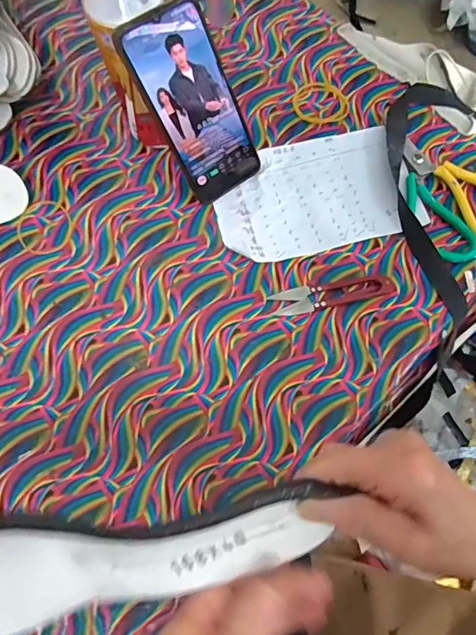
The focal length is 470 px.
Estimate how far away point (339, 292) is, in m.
0.443
